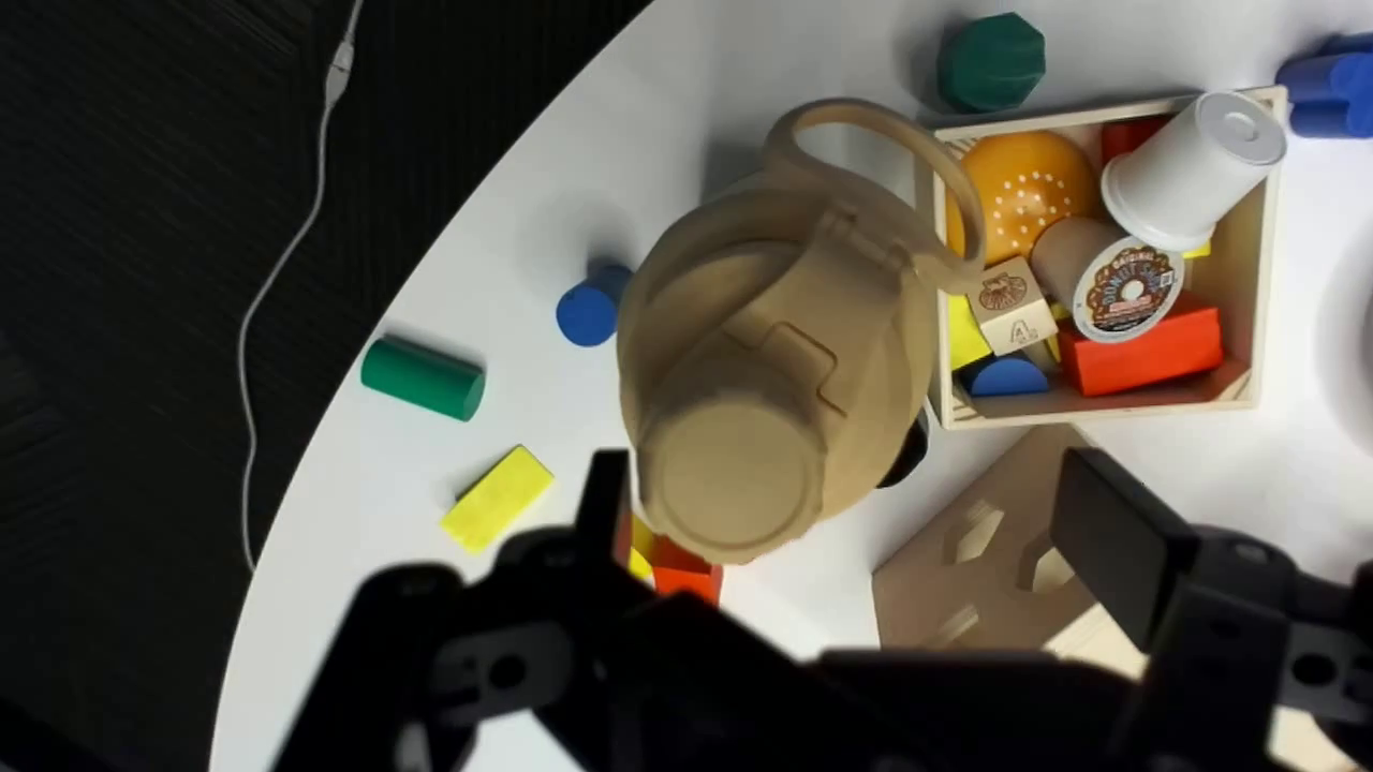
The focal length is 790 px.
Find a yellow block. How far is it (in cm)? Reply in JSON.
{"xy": [517, 480], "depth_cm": 45.7}
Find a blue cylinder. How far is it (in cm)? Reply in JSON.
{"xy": [588, 307], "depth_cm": 36.2}
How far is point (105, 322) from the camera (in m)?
1.340
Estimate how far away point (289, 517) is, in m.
0.493
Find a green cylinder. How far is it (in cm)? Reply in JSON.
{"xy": [412, 373], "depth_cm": 42.7}
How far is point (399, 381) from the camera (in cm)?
42.8
